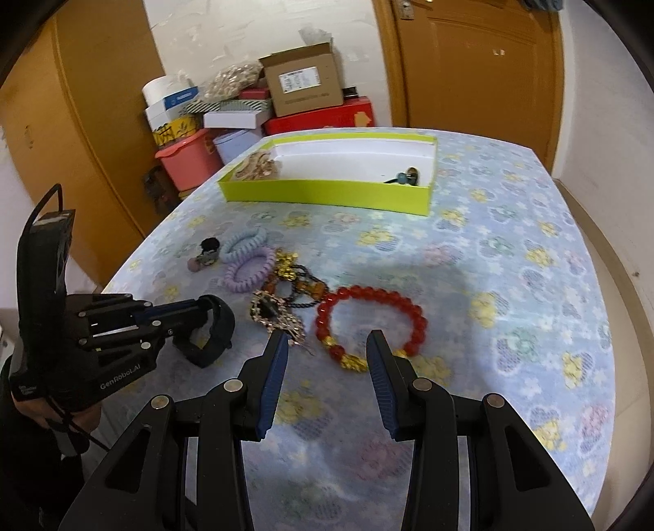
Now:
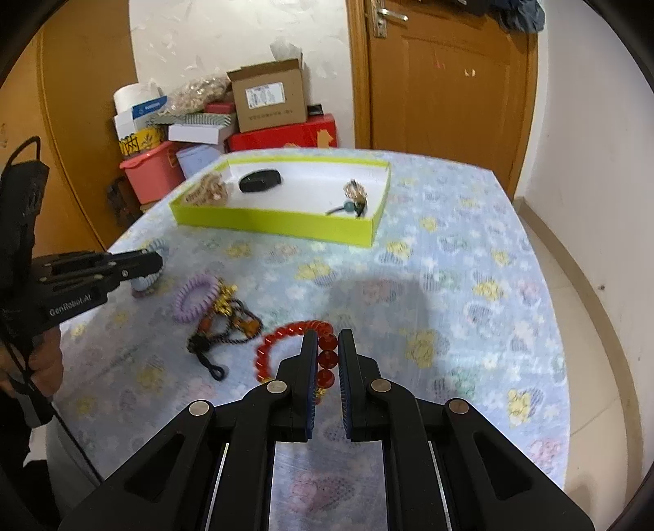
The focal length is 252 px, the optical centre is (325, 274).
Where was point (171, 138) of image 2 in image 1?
[206, 125]
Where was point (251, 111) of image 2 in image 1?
[287, 95]
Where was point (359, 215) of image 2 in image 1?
[413, 185]
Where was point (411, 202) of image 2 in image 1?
[459, 176]
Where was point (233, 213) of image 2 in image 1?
[286, 187]
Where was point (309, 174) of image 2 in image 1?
[357, 150]
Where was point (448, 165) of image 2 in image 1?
[489, 142]
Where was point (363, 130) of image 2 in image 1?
[399, 111]
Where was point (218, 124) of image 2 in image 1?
[254, 109]
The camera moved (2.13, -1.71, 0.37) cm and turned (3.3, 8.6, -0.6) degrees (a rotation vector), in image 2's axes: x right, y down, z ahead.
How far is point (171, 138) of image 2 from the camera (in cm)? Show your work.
Same point in image 1: (206, 125)
Lens distortion: too large to triangulate
Depth by eye ≈ 66.4 cm
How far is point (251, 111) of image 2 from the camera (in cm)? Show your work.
Same point in image 1: (287, 95)
Lens distortion: too large to triangulate
Depth by eye ≈ 72.0 cm
